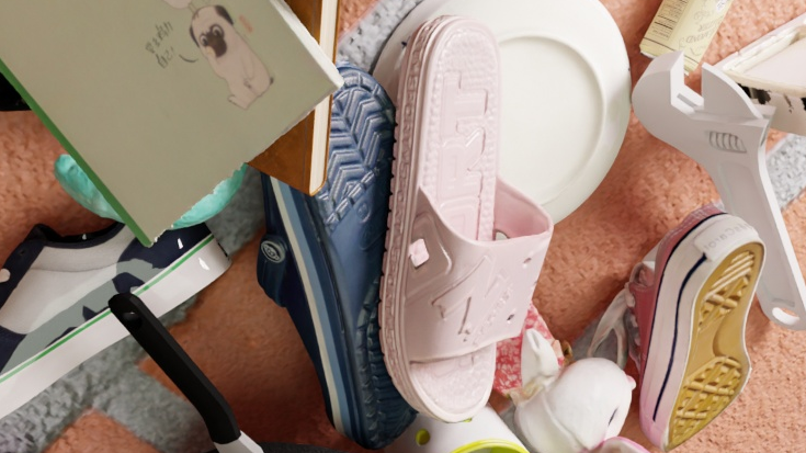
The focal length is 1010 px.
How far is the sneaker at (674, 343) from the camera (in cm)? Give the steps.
Edge pixels: (588, 356), (731, 213)
Physical size parallel to the image plane ≈ 14.0 cm
Size in pixels = sqrt((731 - 588)^2 + (356 - 213)^2) = 202 px
Depth = focal length * physical size / size in pixels = 1010 * 14.0 / 202 = 70.0 cm
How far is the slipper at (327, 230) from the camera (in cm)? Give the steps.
Edge pixels: (341, 61), (368, 449)
Physical size parallel to the image plane ≈ 23.5 cm
Size in pixels = sqrt((368 - 341)^2 + (449 - 61)^2) = 389 px
Depth = focal length * physical size / size in pixels = 1010 * 23.5 / 389 = 61.0 cm
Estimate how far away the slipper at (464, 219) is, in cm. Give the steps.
Edge pixels: (482, 23), (449, 422)
Physical size parallel to the image plane ≈ 22.5 cm
Size in pixels = sqrt((482 - 449)^2 + (422 - 23)^2) = 400 px
Depth = focal length * physical size / size in pixels = 1010 * 22.5 / 400 = 56.8 cm
